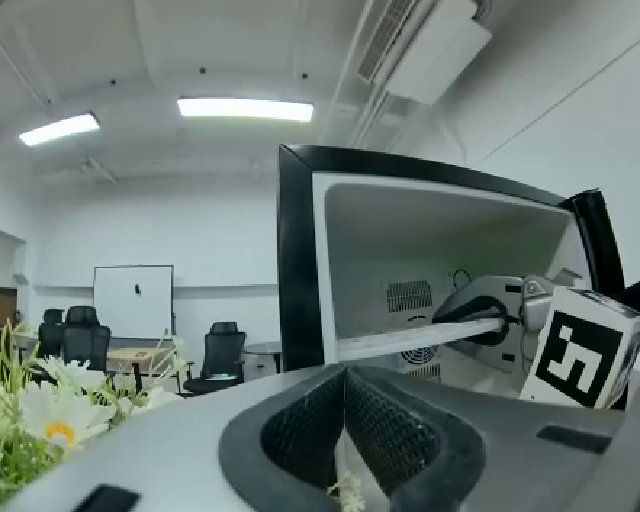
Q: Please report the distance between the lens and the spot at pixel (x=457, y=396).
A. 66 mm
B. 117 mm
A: A
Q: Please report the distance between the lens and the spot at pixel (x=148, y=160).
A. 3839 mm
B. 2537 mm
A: B
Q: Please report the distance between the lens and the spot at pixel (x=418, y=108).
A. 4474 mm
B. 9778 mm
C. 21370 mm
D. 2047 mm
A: D
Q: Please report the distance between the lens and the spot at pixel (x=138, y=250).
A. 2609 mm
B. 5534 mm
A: A
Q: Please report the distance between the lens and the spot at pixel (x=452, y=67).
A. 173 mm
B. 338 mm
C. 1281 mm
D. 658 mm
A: C
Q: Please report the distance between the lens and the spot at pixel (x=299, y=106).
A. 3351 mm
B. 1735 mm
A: B
